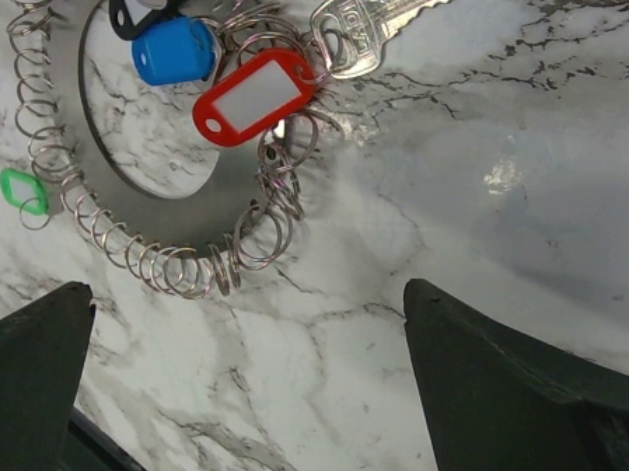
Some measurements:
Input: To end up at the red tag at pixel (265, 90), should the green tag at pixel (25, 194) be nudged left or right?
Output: right
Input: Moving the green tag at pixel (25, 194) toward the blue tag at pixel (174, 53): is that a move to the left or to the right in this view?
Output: right
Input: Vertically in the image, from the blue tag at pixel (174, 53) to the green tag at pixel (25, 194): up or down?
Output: down
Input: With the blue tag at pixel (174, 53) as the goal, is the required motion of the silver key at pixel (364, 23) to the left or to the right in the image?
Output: left
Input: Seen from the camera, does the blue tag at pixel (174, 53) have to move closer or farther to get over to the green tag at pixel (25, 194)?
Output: farther
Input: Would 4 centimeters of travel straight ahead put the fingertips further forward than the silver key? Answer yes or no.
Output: no
